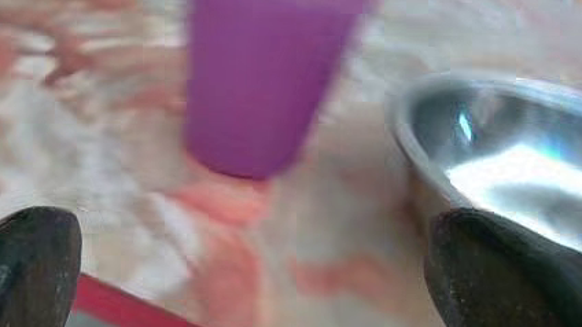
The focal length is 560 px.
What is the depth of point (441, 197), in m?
0.188
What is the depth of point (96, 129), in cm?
25.7
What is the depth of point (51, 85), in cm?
28.4
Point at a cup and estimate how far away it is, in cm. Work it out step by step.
Location: (268, 58)
Endpoints: (188, 61), (338, 66)
Span in the image = sqrt((338 - 188)**2 + (66 - 61)**2) = 150 px
Physical span ~ 5.9 cm
Depth = focal length * physical span / span in the image = 560 * 5.9 / 150 = 22.0 cm
